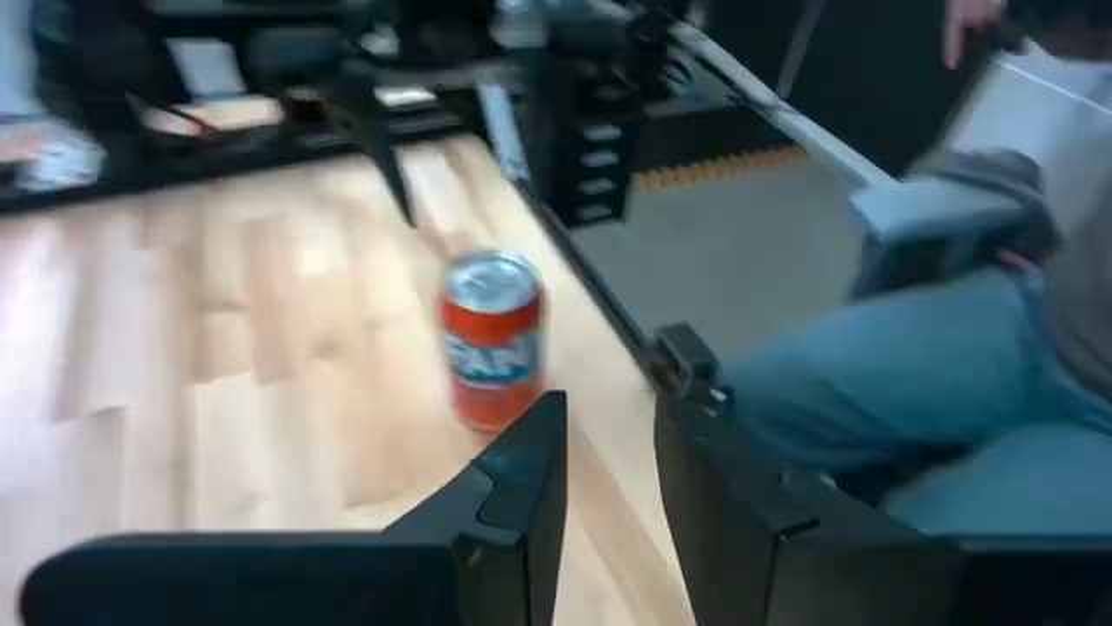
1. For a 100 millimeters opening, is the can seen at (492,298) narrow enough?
yes
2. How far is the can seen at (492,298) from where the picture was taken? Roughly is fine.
320 millimeters
